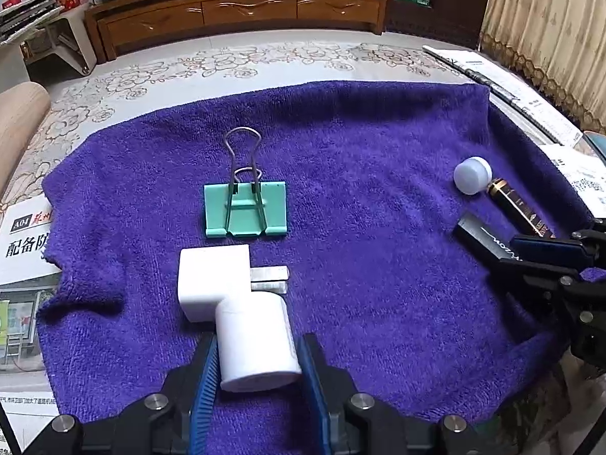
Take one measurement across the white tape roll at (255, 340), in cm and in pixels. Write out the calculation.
Actual size ~ 2.6 cm
Endpoints: (218, 344), (292, 338)
Size in pixels = sqrt((292 - 218)**2 + (344 - 338)**2) = 74 px
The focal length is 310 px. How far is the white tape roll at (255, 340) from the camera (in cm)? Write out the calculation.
Distance from the camera = focal length * actual size / size in pixels = 310 * 2.6 / 74 = 10.9 cm
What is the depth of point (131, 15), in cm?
124.6
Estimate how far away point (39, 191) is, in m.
0.203
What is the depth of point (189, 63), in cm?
30.9
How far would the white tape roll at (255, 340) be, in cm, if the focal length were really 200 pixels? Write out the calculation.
Distance from the camera = focal length * actual size / size in pixels = 200 * 2.6 / 74 = 7.0 cm
